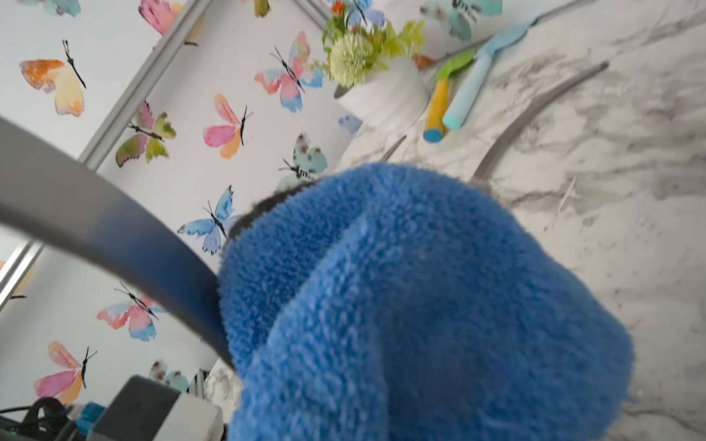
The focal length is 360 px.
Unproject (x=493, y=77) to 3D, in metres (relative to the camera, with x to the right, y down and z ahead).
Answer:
(0.178, -0.173, 0.493)

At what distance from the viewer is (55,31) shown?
22.90 inches

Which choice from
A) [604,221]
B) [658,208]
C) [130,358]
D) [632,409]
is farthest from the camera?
[130,358]

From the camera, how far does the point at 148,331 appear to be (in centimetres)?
69.5

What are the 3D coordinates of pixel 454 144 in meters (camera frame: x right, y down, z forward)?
(0.126, -0.090, 0.477)

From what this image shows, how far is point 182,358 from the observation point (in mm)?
730

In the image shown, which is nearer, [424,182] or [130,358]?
[424,182]

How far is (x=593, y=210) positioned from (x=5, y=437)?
1.286 ft

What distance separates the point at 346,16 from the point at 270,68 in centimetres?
25.6

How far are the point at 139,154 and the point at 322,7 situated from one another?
1.539 ft

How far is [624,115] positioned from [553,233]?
0.351 feet

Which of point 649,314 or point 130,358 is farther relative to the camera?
point 130,358

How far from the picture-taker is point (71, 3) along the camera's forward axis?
0.587 m

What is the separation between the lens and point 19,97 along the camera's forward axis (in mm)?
568

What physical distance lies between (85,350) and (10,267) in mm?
204

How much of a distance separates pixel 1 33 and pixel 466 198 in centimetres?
83.8

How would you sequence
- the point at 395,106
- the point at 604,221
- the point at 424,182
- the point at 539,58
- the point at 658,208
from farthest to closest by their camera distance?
1. the point at 395,106
2. the point at 539,58
3. the point at 604,221
4. the point at 658,208
5. the point at 424,182

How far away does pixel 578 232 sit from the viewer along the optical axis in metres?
0.288

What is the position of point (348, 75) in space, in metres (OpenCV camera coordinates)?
(-0.009, -0.189, 0.508)

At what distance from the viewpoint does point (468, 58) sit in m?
0.553

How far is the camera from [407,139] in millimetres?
584

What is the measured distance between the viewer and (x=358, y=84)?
1.726ft

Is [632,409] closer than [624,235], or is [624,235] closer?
[632,409]
